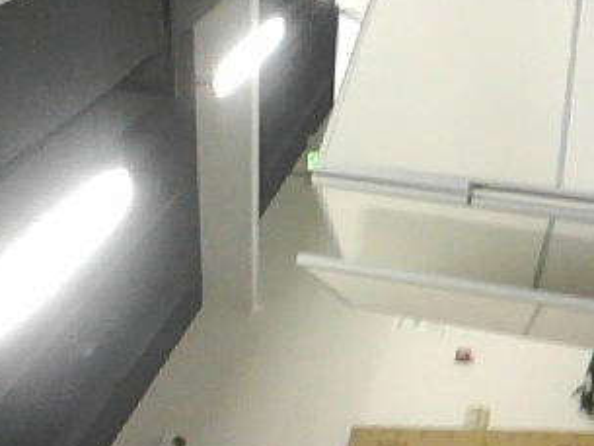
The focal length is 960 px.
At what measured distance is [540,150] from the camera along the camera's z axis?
6.567ft

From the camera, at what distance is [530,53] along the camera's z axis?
2083 mm

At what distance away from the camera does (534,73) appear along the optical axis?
2.07 m

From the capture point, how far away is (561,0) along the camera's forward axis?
2079 millimetres

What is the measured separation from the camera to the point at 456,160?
6.720 ft
